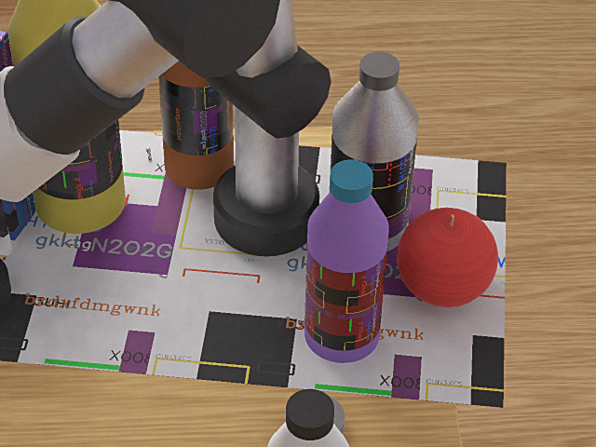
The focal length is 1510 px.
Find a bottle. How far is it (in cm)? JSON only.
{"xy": [380, 137], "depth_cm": 114.6}
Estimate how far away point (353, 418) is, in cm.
112.2
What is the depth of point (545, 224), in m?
2.443
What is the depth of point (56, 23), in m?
1.100
